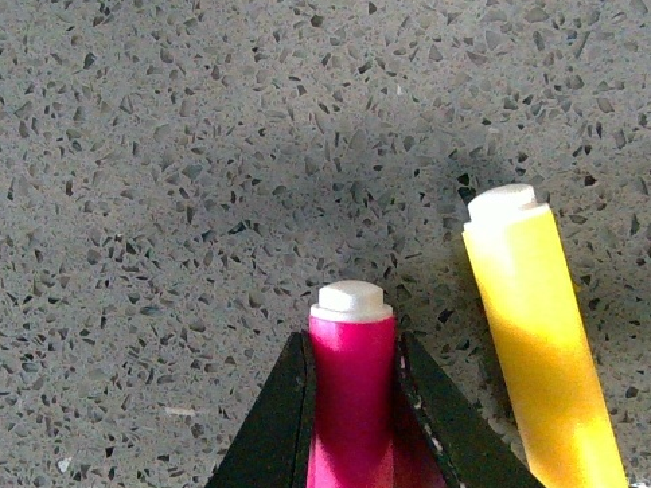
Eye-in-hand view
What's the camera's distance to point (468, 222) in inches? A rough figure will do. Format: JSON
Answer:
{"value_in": 4}
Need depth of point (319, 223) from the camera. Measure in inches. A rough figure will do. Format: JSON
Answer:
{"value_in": 4}
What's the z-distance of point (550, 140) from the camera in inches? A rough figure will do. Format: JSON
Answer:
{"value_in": 4}
